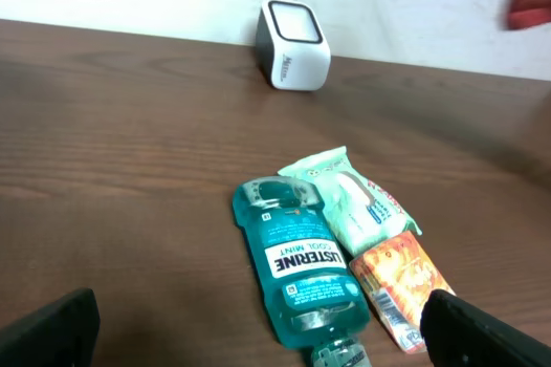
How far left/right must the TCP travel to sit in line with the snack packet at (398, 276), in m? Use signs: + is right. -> 0.099
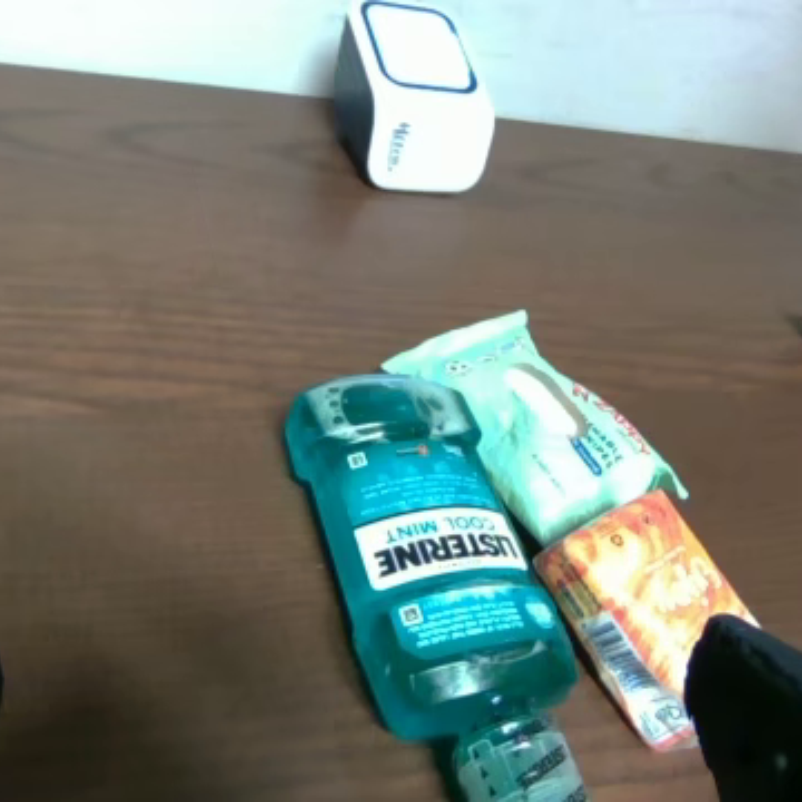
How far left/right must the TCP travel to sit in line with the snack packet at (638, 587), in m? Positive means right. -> 0.099
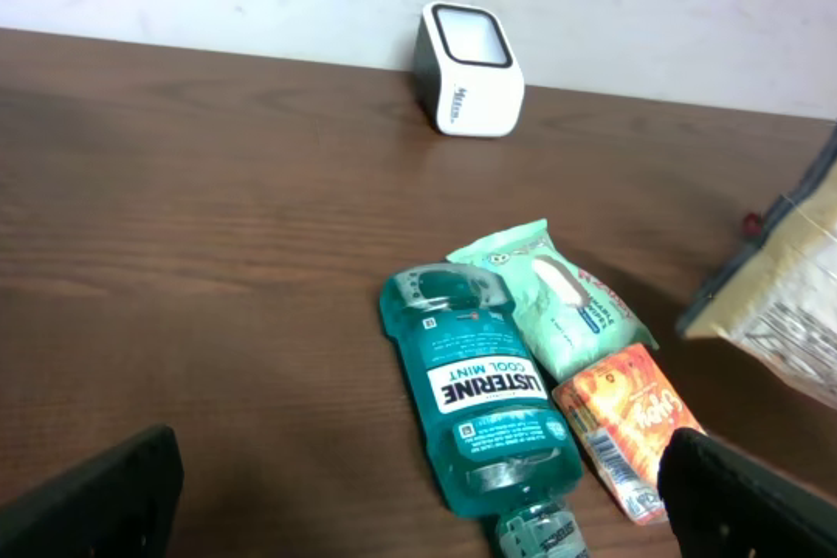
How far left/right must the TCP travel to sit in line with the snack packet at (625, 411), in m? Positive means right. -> 0.099
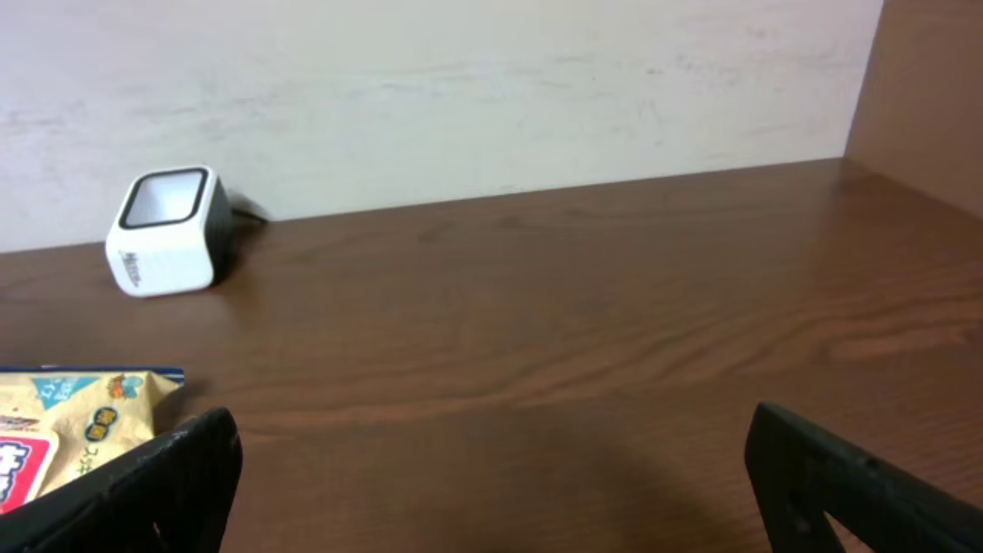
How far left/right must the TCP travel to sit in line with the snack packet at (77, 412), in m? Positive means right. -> -0.235
